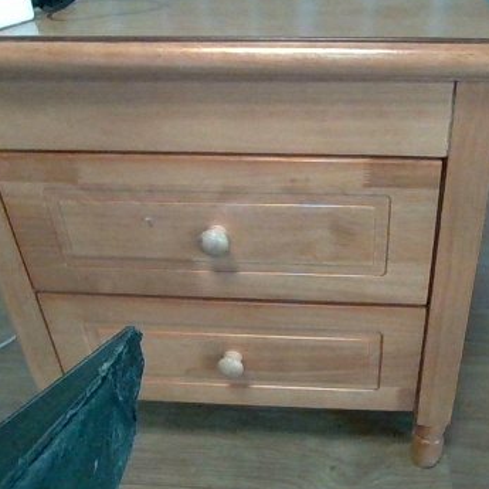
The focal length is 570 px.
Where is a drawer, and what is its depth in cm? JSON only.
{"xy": [305, 355], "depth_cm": 55.7}
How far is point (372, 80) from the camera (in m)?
0.40
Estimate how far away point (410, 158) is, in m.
0.44
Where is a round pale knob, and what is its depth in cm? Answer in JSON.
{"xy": [233, 362], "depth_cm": 54.8}
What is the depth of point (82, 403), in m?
0.07
